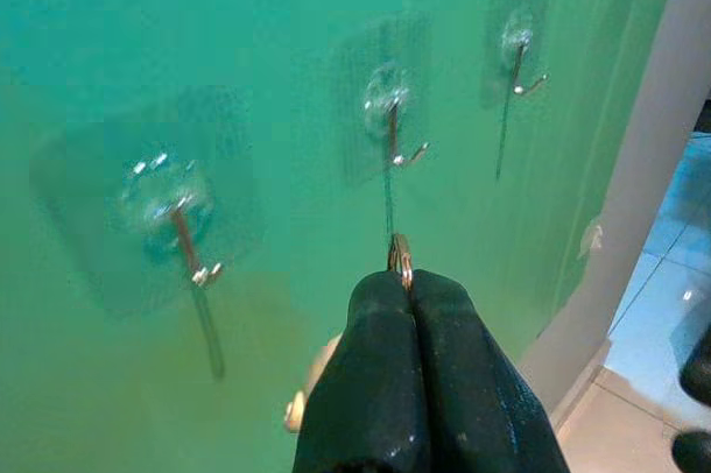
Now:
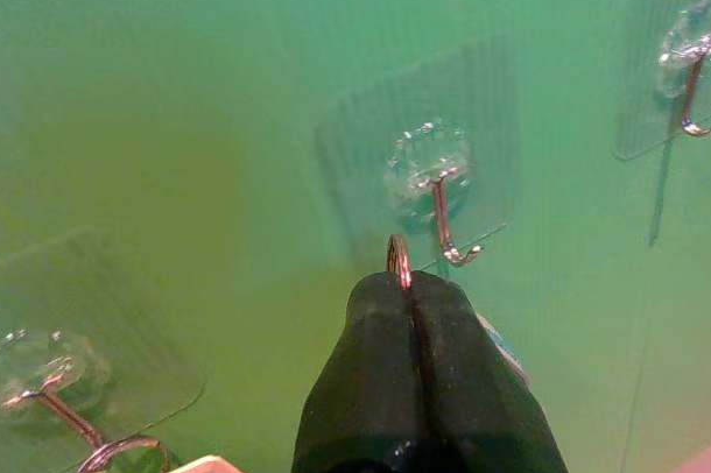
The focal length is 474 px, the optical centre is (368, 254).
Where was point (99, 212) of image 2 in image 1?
out of view
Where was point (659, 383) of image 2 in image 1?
hidden
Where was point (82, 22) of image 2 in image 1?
out of view
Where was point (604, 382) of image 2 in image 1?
hidden
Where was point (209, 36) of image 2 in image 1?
out of view
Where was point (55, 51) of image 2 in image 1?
out of view
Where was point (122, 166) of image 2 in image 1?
out of view
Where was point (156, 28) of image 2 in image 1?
out of view
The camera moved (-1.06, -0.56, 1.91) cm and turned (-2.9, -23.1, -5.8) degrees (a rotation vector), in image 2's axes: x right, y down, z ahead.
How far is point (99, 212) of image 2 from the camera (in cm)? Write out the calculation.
Match in image 1: out of view, so can't triangulate
Depth ~ 10.0 cm
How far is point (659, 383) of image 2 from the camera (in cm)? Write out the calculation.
Match in image 1: hidden, so can't triangulate
Depth ~ 26.3 cm
